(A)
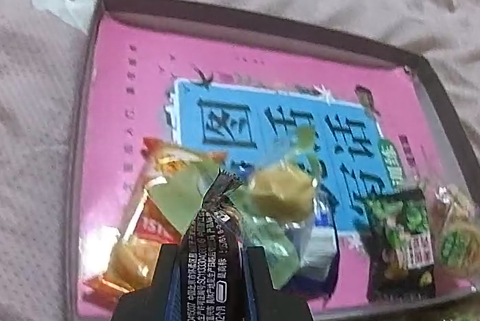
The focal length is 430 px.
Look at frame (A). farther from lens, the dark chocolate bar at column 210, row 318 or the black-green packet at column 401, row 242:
black-green packet
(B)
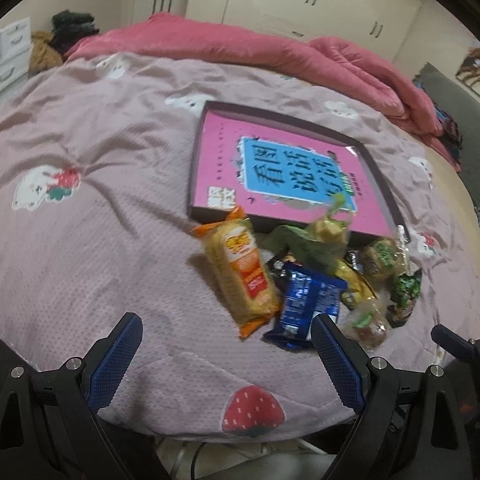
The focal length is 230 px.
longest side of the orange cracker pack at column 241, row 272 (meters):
0.092
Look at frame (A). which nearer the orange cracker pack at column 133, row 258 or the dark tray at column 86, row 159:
orange cracker pack
